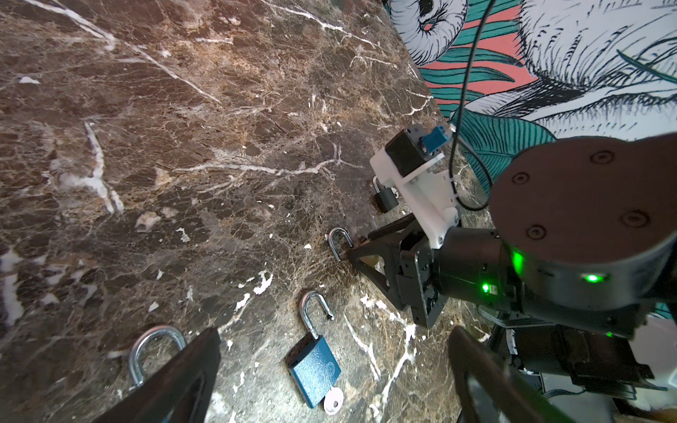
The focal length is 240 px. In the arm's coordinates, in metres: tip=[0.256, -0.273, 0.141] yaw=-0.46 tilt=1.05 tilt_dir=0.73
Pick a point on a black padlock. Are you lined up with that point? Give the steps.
Black padlock: pixel (386, 197)
Going straight down, the gripper lands at: (239, 338)
Gap right in the image ≈ 0.170 m
Gap up in the image ≈ 0.161 m
Image right, in the arm's axes = (cos(yaw), sin(yaw)) = (cos(-0.46), sin(-0.46)) = (0.896, -0.444)
Image up, in the arm's axes = (-sin(yaw), cos(yaw)) = (0.444, 0.896)
Move = gap right × image right + gap up × image up = 0.170 × (0.896, -0.444) + 0.161 × (0.444, 0.896) = (0.224, 0.069) m
New position = tip + move = (0.256, -0.273) + (0.224, 0.069) = (0.480, -0.204) m
Length of the move = √(0.224² + 0.069²) = 0.234 m
Lined up (within 0.02 m)? 0.234 ≥ 0.02, so no
